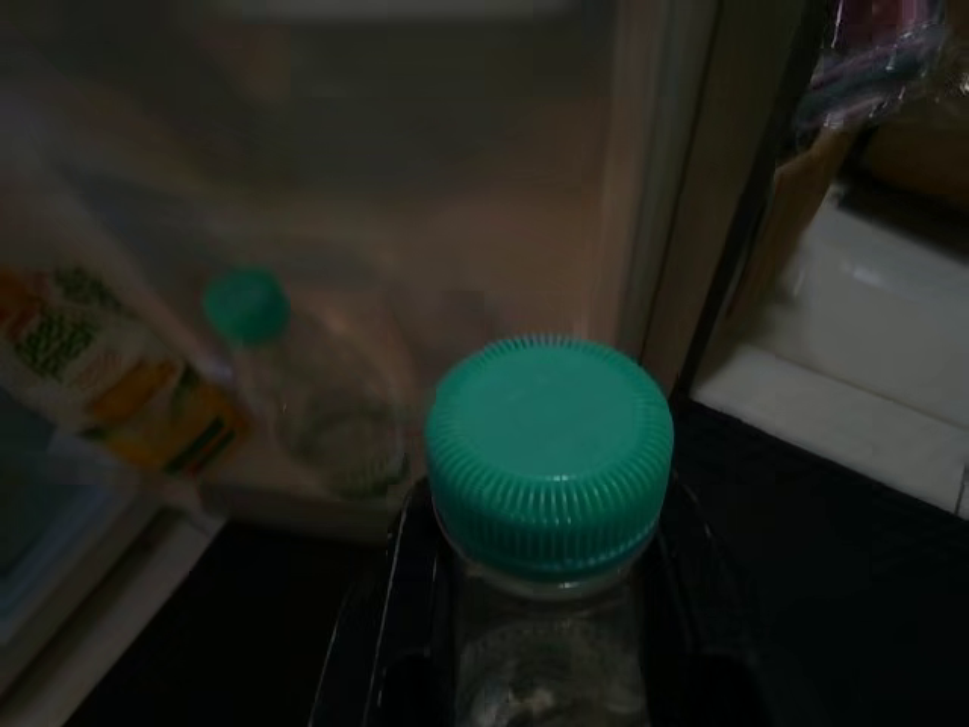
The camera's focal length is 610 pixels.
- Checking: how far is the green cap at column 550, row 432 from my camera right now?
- approximately 7.0 cm
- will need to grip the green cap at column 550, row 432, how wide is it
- approximately 2.8 cm
